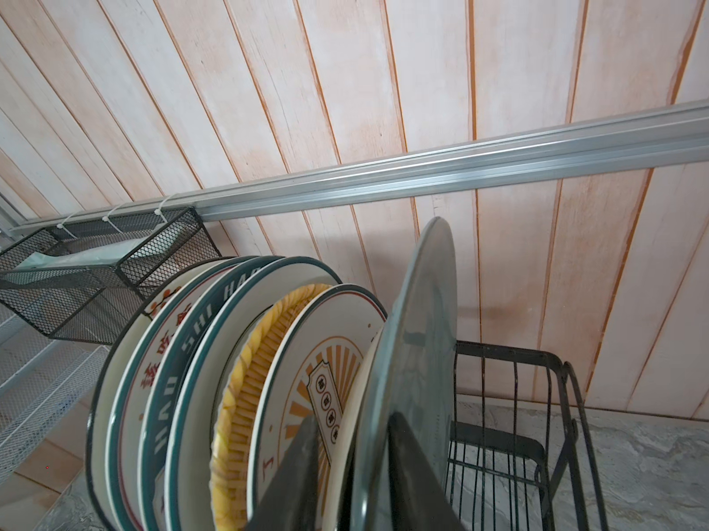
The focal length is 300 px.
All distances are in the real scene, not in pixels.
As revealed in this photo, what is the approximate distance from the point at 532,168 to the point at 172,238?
36.9 centimetres

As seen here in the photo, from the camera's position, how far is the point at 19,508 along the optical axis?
21.74 inches

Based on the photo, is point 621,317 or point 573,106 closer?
point 573,106

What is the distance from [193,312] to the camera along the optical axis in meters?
0.163

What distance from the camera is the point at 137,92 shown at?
1.133ft

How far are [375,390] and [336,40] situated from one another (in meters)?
0.289

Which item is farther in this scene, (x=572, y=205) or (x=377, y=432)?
(x=572, y=205)

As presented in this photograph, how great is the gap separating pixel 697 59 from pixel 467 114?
5.98 inches

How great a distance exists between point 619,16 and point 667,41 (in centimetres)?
3.8

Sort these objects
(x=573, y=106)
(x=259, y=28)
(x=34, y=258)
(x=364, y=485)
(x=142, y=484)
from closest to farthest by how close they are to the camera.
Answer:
1. (x=364, y=485)
2. (x=142, y=484)
3. (x=573, y=106)
4. (x=259, y=28)
5. (x=34, y=258)

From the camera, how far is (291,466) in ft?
0.213

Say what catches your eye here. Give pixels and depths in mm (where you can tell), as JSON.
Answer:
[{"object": "grey-blue plate", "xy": [426, 321]}, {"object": "sunburst plate", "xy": [316, 368], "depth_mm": 198}, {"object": "woven yellow plate", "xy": [247, 377], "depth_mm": 162}]

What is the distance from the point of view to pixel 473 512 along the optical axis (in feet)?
1.215

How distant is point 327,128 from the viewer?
0.313m

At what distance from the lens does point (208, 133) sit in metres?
0.355

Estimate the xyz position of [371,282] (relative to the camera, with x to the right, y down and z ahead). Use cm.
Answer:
(2.3, 2.2, 42.8)

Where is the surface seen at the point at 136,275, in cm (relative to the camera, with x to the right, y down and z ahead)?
(-22.0, 0.9, 29.9)

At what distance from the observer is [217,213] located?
0.361 m
